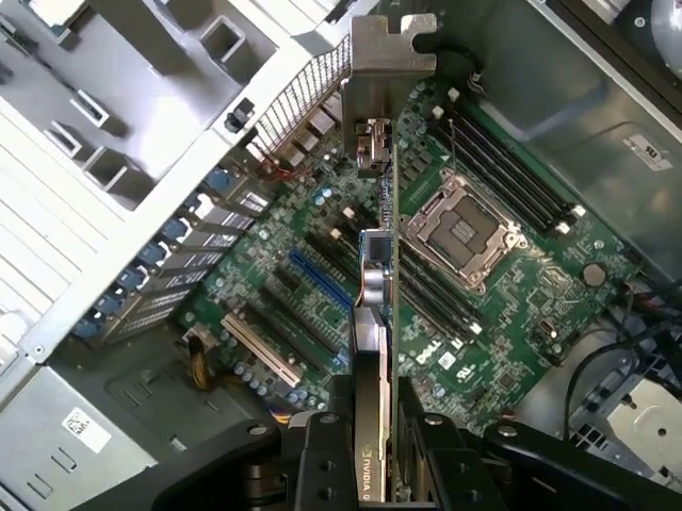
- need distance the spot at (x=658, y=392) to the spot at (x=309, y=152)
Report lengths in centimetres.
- 31.9 cm.
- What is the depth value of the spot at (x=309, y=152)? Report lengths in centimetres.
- 36.0 cm.
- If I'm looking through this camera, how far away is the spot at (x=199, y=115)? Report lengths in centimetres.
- 38.6 cm.
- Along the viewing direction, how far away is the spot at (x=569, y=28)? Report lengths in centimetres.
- 22.2 cm.
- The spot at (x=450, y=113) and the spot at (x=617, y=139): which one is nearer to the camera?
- The spot at (x=617, y=139).
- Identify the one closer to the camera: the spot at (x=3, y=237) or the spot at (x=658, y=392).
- The spot at (x=658, y=392).
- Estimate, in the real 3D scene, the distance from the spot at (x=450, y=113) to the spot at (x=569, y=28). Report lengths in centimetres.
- 14.7 cm.
